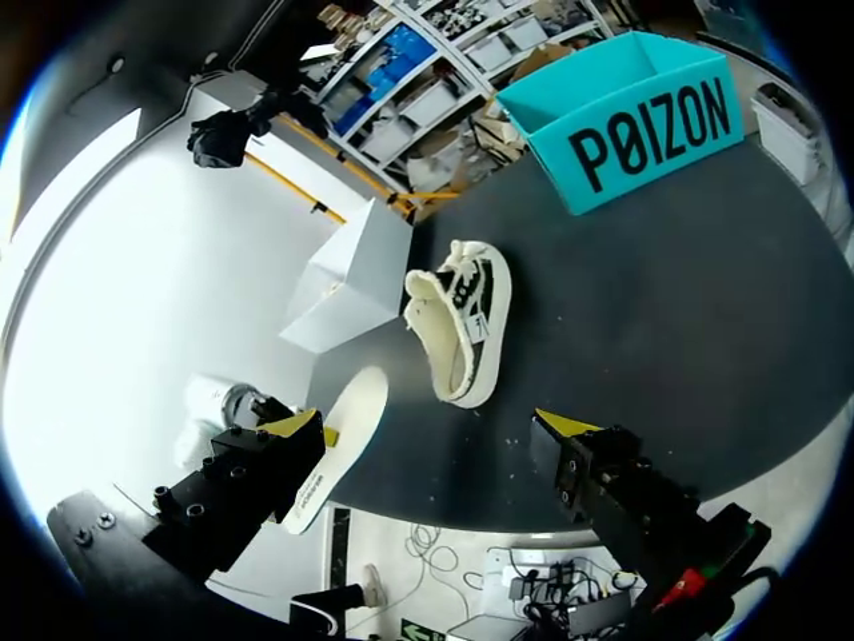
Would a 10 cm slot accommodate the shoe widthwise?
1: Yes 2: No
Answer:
2: No
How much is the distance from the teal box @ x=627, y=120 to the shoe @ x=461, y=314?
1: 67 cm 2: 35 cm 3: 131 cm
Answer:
2: 35 cm
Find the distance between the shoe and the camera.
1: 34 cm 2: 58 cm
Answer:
1: 34 cm
